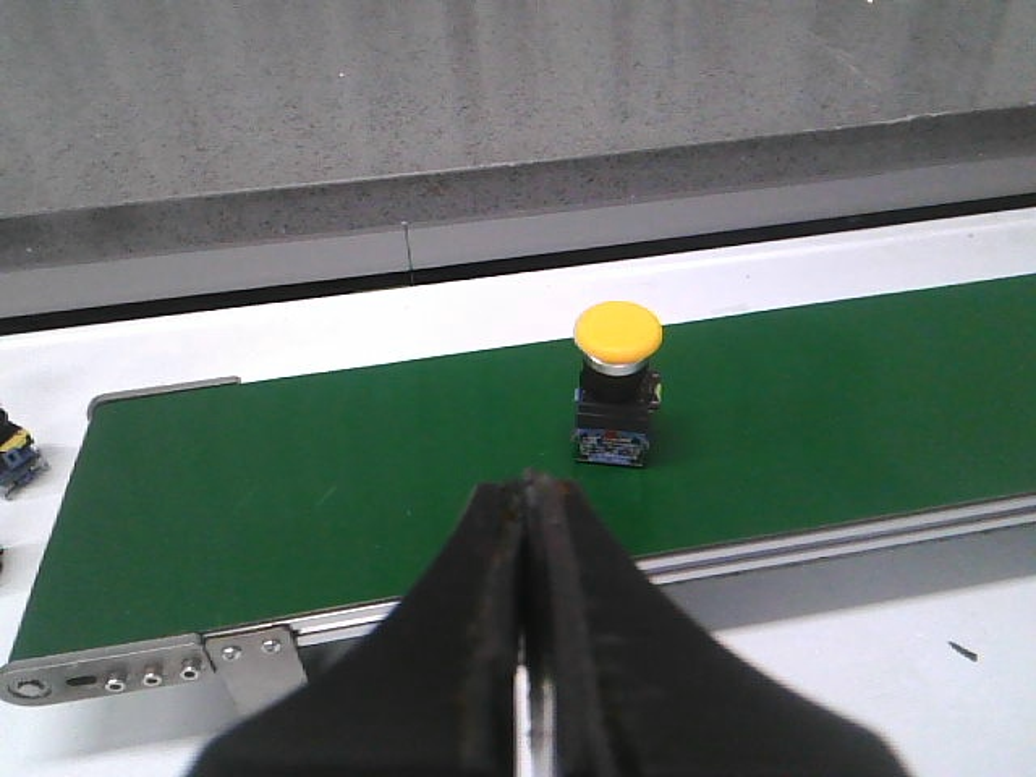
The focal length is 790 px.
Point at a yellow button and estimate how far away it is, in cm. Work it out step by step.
Pixel: (617, 332)
Endpoints: (575, 332), (661, 332)
Size in pixels = 661 - 575 = 86 px
Actual size ≈ 3.6 cm
Distance from the camera = focal length × actual size / size in pixels = 790 × 3.6 / 86 = 33.1 cm
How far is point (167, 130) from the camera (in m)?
0.61
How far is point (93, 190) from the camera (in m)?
0.54
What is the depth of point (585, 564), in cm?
9.0
